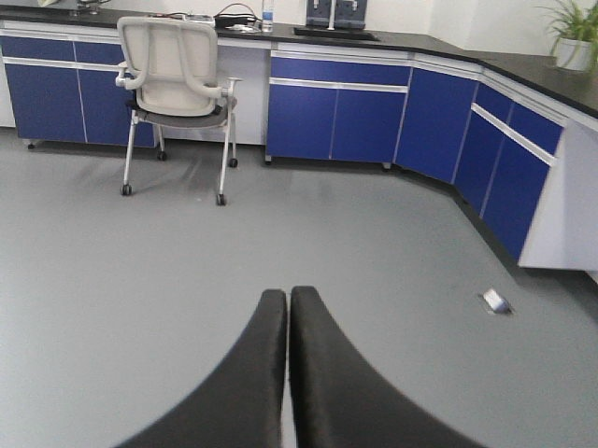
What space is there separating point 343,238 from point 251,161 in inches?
38.93

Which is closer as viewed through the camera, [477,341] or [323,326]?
[323,326]

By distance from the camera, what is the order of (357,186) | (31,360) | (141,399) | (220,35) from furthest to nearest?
1. (357,186)
2. (220,35)
3. (31,360)
4. (141,399)

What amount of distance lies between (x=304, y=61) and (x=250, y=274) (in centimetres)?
130.0

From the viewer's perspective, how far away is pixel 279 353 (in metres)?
0.086

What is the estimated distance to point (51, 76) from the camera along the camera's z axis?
2526 millimetres

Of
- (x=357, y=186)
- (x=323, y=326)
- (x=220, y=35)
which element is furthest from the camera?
(x=357, y=186)

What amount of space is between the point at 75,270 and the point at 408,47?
6.390 ft

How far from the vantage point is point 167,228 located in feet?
6.710

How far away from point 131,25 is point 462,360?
1.812 m

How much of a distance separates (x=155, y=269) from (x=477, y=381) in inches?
45.74

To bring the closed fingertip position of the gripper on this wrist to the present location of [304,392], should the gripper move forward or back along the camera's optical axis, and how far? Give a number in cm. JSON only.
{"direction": "back", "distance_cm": 3.6}

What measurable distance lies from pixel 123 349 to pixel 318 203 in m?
1.285

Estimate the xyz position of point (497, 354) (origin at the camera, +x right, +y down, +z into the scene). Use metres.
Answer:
(0.671, 0.488, 1.493)

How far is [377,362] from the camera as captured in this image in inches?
56.06

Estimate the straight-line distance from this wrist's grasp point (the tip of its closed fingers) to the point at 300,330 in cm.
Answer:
2.5

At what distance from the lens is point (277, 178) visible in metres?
2.635

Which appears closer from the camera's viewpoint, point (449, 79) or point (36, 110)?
point (449, 79)

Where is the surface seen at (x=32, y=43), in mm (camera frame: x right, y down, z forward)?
(-1349, -840, 2448)

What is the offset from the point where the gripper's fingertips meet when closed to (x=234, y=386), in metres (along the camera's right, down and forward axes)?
(-0.009, 0.000, -0.046)

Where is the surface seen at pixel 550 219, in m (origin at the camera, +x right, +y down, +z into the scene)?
(0.990, 0.065, 1.757)

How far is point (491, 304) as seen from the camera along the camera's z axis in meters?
1.712

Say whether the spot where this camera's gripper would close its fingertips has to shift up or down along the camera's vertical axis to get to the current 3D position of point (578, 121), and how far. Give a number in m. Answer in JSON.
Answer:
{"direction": "up", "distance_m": 0.296}

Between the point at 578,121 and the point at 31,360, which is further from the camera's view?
the point at 578,121

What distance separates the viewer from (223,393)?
73 millimetres

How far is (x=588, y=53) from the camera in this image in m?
2.066

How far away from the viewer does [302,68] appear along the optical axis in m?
2.522
